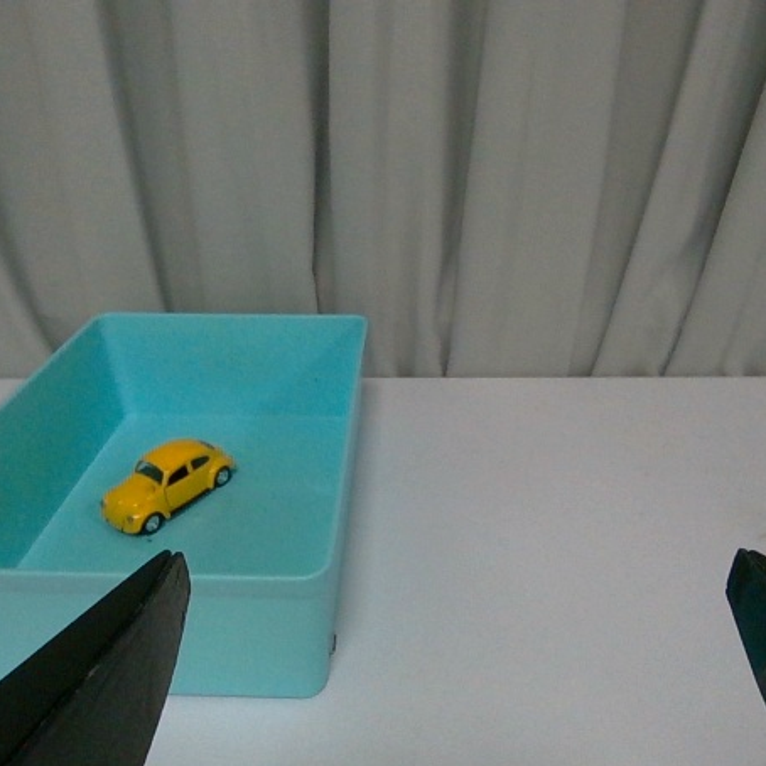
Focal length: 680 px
Prompt: Sanity check: how long is the toy at (179,471) really?
(A) 14.6 cm
(B) 9.1 cm
(C) 5.7 cm
(D) 3.6 cm
Response: (B)

Prompt: How wide is the toy at (179,471) where the fingers would close on it?
(A) 2.0 cm
(B) 2.9 cm
(C) 4.4 cm
(D) 6.5 cm
Response: (C)

Prompt: How far does the toy at (179,471) lie from the point of view of this shot?
(A) 27.4 cm
(B) 46.9 cm
(C) 16.1 cm
(D) 9.4 cm
Response: (B)

